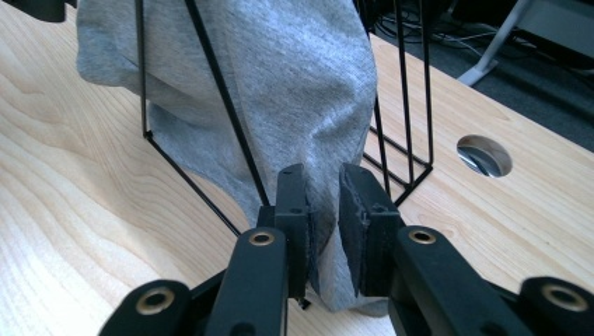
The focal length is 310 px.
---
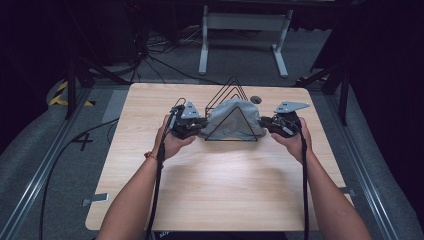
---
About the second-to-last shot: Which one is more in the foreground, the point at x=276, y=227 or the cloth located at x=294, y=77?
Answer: point at x=276, y=227
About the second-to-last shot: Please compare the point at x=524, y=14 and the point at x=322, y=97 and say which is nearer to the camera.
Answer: point at x=322, y=97
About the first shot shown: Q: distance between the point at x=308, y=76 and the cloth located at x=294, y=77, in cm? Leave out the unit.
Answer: 0.6
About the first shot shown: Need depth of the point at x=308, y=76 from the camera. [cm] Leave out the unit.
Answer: 13.4
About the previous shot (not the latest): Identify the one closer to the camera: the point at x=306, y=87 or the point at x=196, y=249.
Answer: point at x=306, y=87
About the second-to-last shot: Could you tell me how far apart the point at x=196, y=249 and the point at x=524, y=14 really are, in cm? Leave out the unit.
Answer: 157.4
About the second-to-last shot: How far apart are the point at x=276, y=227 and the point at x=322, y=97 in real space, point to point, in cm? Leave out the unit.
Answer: 6.7
